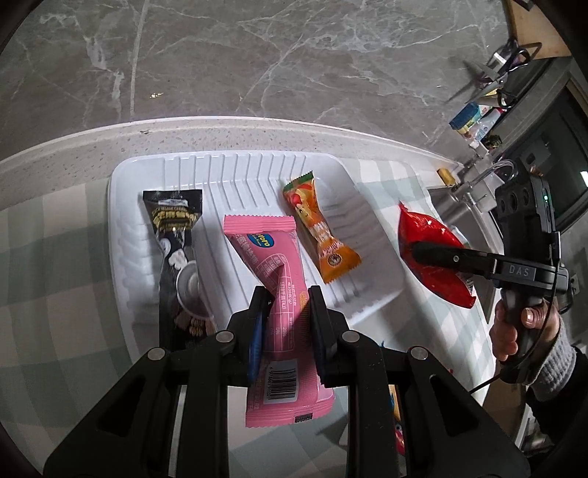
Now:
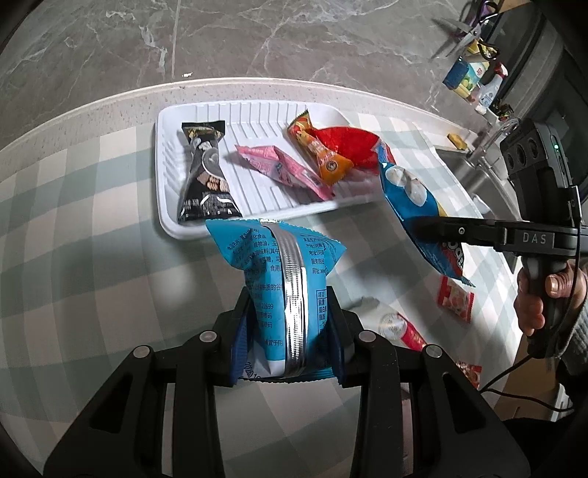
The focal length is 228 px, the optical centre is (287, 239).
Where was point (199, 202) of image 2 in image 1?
hidden
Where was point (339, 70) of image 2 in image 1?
[350, 111]
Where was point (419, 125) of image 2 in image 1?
[416, 167]
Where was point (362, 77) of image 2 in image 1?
[372, 119]
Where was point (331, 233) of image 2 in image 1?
hidden
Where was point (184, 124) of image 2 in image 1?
[146, 194]
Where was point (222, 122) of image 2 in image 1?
[199, 192]
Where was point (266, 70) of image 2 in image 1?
[262, 108]
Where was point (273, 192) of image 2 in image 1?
hidden
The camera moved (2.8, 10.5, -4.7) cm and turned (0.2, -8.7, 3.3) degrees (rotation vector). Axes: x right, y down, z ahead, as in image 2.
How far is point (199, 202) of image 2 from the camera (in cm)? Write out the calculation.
Match in image 1: hidden, so can't triangulate
Depth ~ 17.3 cm
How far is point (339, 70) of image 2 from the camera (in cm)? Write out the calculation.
Match in image 1: (350, 111)
Lens distortion: too large to triangulate
Depth ~ 29.8 cm
